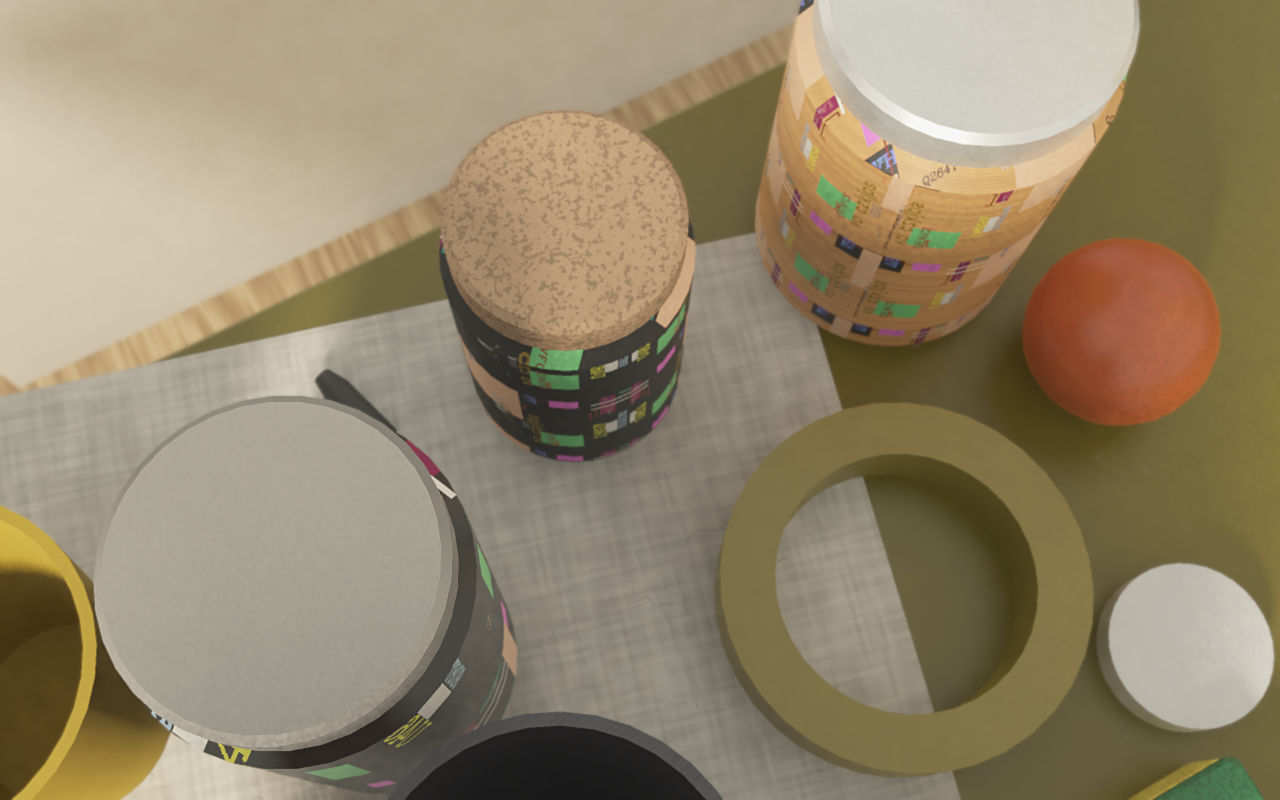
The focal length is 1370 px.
Tell me the distance from the camera to the ball at (x=1121, y=331).
=> The ball at (x=1121, y=331) sits about 0.390m away.
the depth at the jar at (x=303, y=595)?
=> I'd estimate 0.267m.
If you measured straight from the ball at (x=1121, y=331) to the jar at (x=303, y=595) with a ruler, what would you get?
=> Estimated: 0.244m.
How far away from the viewer does the cap at (x=1185, y=648) sit?
=> Approximately 0.404m.
Where along the depth axis is pixel (x=282, y=384), counting from the camera?
=> Pixel (x=282, y=384) sits about 0.437m away.
From the camera, how far is pixel (x=1017, y=596)?
=> Looks like 0.416m.
Can you tell how far pixel (x=1173, y=657) is from the camera?
=> That's 0.403m.
